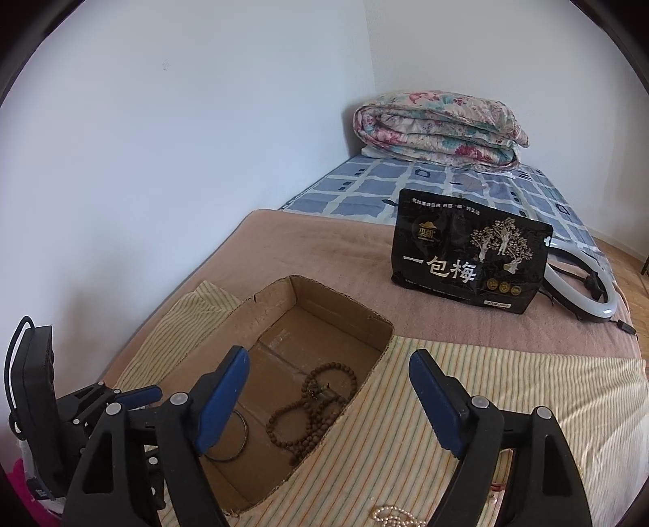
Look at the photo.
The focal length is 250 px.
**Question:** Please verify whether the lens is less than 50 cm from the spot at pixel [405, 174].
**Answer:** no

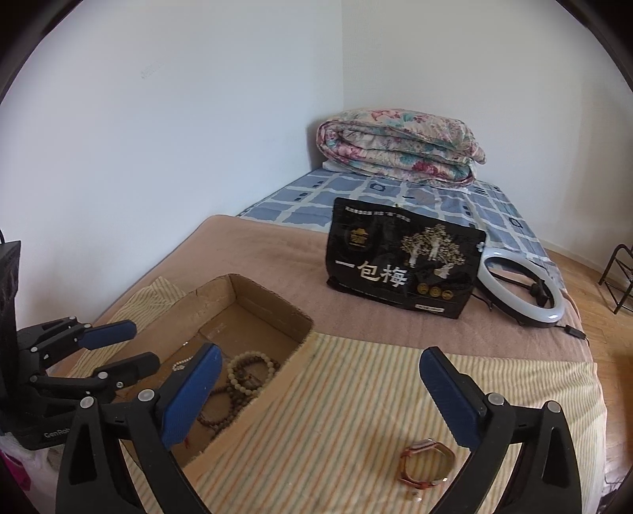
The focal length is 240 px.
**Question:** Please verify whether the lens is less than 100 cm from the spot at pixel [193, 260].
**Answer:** yes

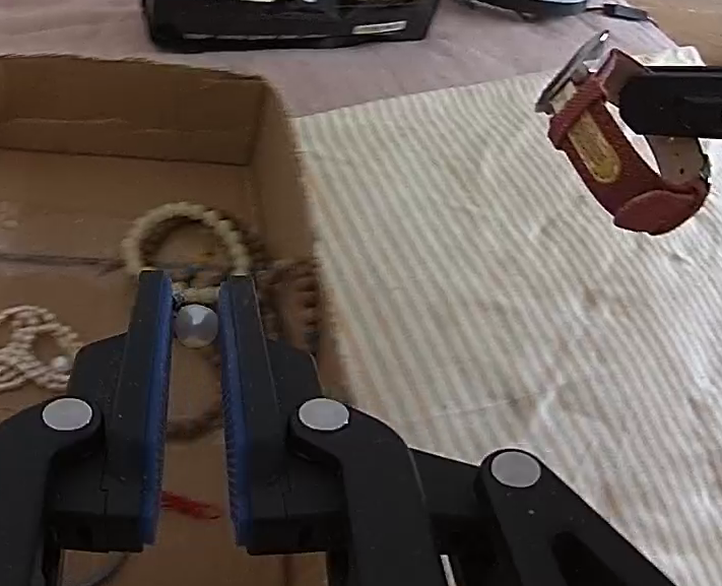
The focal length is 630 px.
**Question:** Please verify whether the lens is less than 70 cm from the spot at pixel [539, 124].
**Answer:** yes

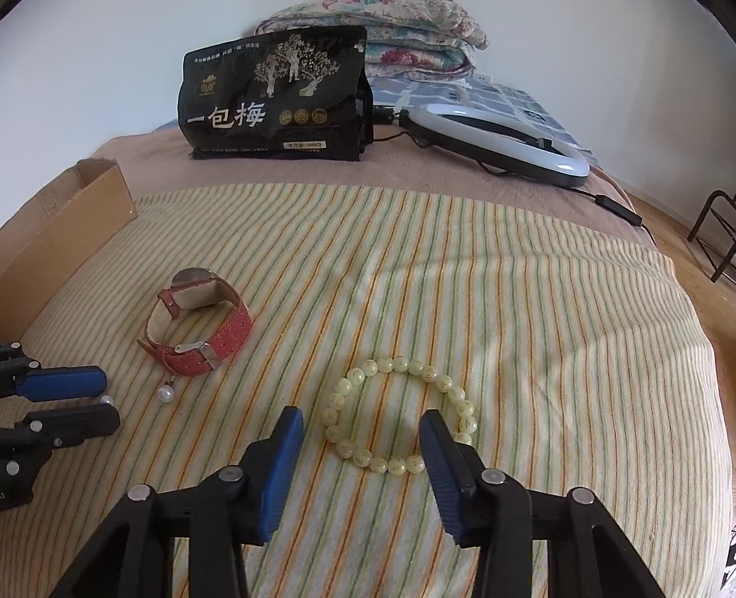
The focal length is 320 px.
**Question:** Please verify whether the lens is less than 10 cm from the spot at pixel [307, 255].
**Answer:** no

